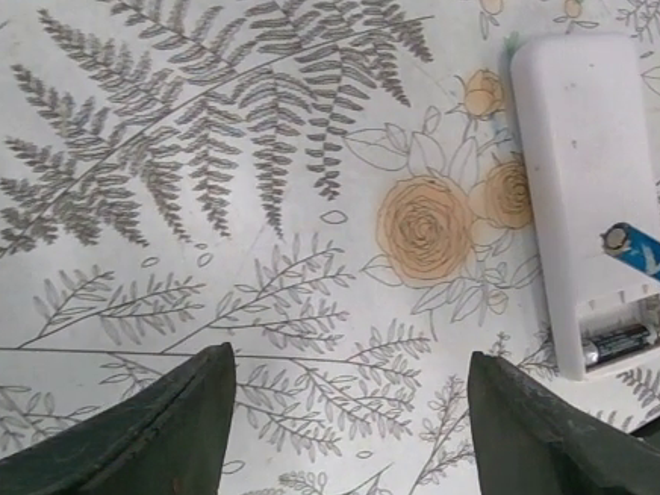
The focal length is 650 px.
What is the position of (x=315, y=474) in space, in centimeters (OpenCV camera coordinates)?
(-0.5, 7.8, 22.0)

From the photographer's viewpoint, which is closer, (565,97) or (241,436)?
(241,436)

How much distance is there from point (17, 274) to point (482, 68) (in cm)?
17.5

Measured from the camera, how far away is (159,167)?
0.674 ft

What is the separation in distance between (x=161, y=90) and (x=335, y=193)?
2.53 inches

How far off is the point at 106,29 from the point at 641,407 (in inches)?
9.95

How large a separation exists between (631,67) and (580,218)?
0.064 meters

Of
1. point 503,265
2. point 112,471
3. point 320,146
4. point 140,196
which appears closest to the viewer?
point 112,471

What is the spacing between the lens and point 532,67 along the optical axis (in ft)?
0.780

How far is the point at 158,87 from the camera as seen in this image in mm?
206

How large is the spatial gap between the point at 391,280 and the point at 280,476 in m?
0.077

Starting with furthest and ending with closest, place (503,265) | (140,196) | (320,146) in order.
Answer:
(503,265), (320,146), (140,196)

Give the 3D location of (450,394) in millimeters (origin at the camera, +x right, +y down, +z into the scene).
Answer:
(45, 55, 239)

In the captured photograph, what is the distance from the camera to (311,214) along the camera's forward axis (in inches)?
8.75

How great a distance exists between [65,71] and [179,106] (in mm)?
33

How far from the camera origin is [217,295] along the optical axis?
0.210 m

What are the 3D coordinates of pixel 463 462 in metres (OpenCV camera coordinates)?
(0.051, 0.082, 0.240)

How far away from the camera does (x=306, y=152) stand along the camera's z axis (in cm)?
22.2

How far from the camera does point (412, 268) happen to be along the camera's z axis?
0.235 m

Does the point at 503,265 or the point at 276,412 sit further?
the point at 503,265

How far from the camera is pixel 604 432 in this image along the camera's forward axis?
93 mm

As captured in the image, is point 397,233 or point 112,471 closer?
point 112,471

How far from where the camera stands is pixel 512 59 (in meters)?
0.252
